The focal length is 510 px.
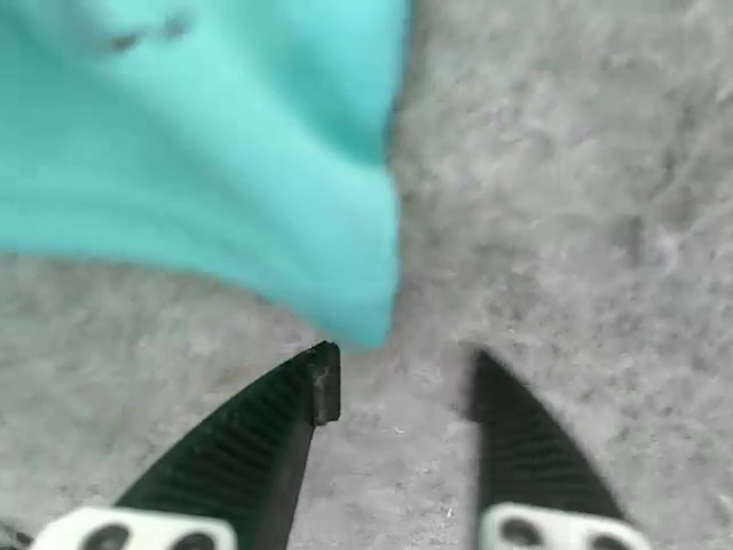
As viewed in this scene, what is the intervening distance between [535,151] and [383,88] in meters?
0.031

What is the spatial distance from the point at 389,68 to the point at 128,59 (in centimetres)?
4.5

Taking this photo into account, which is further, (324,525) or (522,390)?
(324,525)

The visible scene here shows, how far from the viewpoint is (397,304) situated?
0.400 ft

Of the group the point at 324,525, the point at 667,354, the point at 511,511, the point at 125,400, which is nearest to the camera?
the point at 511,511

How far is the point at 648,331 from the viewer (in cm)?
12.1

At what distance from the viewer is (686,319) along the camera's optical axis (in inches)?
4.67

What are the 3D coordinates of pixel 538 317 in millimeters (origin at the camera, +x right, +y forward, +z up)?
(38, 121, -10)

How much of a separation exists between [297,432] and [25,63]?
3.31 inches

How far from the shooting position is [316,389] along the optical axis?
0.117m

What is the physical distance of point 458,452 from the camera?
153 millimetres

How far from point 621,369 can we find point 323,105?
0.096 meters

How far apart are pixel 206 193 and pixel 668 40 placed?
0.087 meters

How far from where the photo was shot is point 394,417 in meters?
0.146

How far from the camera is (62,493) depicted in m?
0.179

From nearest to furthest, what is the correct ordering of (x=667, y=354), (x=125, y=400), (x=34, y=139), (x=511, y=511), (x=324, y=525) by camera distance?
1. (x=511, y=511)
2. (x=34, y=139)
3. (x=667, y=354)
4. (x=125, y=400)
5. (x=324, y=525)

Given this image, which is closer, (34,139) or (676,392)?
(34,139)

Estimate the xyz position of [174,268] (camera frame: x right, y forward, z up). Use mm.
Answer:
(-47, 119, 2)

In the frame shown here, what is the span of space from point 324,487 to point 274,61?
13.2cm

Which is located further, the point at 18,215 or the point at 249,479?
the point at 18,215

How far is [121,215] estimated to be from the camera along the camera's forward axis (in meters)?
0.109

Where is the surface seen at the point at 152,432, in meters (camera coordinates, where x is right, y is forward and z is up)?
(-0.067, 0.156, -0.047)

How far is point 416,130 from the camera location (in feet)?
0.317
